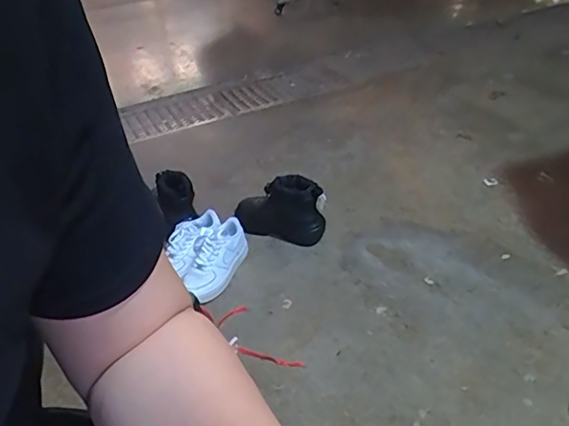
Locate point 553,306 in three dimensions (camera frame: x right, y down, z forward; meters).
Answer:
(0.650, 0.225, 1.263)

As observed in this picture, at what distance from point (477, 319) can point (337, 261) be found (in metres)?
0.377

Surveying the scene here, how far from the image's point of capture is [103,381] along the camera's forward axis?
310 mm

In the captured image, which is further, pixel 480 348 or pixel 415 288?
pixel 415 288

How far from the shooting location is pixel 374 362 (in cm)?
113.5

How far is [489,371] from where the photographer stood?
1115 millimetres

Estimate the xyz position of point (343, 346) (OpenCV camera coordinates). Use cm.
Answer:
(13.4, 30.0, 117.8)

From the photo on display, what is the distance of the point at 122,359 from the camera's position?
1.018ft

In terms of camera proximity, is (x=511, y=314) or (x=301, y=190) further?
(x=301, y=190)

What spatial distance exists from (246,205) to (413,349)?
61.4cm

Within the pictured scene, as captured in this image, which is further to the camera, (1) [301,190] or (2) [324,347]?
(1) [301,190]

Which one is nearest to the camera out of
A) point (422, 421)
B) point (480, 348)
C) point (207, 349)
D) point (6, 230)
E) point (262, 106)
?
point (6, 230)

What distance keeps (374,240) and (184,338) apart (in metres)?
1.236

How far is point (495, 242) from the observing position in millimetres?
1414

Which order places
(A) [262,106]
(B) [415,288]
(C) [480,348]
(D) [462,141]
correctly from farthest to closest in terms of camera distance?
(A) [262,106] > (D) [462,141] > (B) [415,288] > (C) [480,348]

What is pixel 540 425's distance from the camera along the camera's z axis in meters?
1.003

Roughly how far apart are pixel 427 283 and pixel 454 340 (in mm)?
188

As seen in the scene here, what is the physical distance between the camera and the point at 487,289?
1294 millimetres

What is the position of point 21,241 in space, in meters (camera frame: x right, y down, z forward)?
(-0.102, 0.011, 0.203)

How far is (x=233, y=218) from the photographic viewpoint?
4.575 ft

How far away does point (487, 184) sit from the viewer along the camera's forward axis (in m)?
1.746

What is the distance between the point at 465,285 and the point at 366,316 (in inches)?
10.39

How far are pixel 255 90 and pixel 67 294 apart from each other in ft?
7.187
